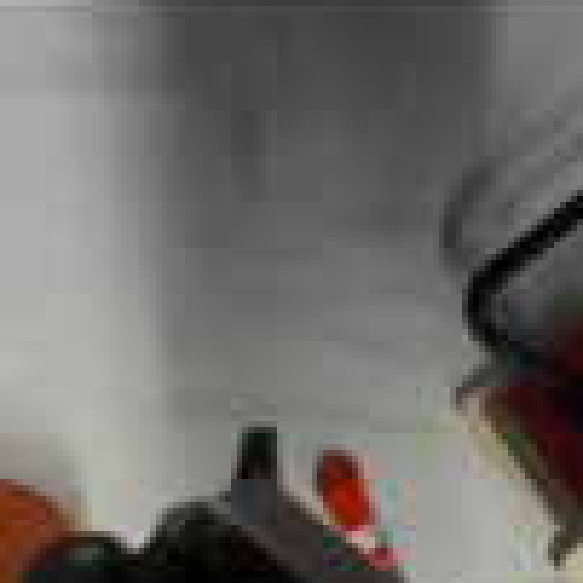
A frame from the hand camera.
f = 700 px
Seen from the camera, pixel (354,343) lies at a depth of 11 inches.
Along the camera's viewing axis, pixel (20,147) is 10 inches out.
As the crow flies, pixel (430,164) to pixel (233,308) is 4 inches.
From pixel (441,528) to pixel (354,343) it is 4 inches.
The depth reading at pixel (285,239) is 10 inches.
